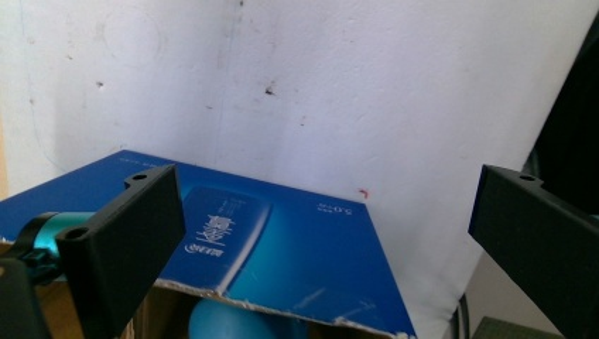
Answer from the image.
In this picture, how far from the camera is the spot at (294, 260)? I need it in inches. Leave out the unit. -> 7.7
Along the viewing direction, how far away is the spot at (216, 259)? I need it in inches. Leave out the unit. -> 7.1
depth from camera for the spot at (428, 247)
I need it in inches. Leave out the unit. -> 12.9
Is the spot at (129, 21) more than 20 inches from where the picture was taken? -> no
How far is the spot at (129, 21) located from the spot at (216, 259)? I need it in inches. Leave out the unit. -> 8.6
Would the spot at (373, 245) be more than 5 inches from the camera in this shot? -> yes
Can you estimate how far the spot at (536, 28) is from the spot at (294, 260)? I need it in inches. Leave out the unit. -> 10.9
